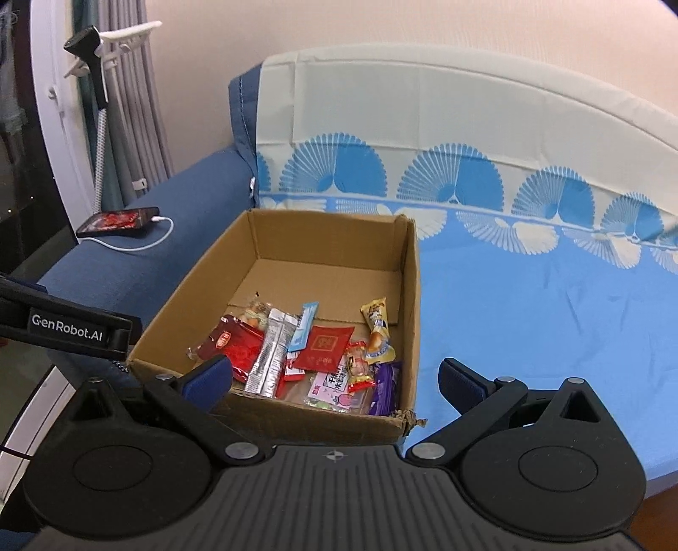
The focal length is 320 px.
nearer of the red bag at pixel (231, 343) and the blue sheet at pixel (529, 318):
The red bag.
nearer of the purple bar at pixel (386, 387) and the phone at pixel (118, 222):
The purple bar.
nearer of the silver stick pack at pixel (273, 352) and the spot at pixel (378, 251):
The silver stick pack at pixel (273, 352).
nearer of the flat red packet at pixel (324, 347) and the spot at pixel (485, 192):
The flat red packet at pixel (324, 347).
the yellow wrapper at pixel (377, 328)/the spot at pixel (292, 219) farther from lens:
The spot at pixel (292, 219).
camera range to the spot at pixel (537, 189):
65.8 centimetres.
